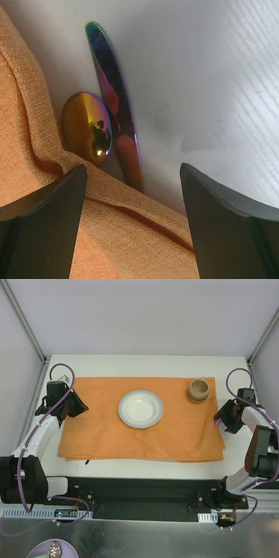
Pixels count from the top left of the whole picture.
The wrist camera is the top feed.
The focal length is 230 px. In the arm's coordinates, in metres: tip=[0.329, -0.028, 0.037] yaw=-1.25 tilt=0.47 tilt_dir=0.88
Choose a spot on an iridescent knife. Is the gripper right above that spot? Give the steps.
Iridescent knife: at (114, 87)
Spot straight below the gripper: (141, 151)
Offset right in the image ≈ -0.019 m
Offset up in the image ≈ 0.047 m
Image right, in the arm's axes = (cos(yaw), sin(yaw)) = (cos(-1.25), sin(-1.25)) = (0.315, -0.949)
Image up, in the arm's axes = (-sin(yaw), cos(yaw)) = (0.949, 0.315)
Move = offset right × image right + offset up × image up = -0.019 × (0.315, -0.949) + 0.047 × (0.949, 0.315) = (0.039, 0.033) m
New position = tip + move = (0.329, -0.028) + (0.039, 0.033) = (0.368, 0.005) m
Distance to move = √(0.039² + 0.033²) = 0.051 m
Lined up (within 0.02 m)? 0.051 ≥ 0.02, so no
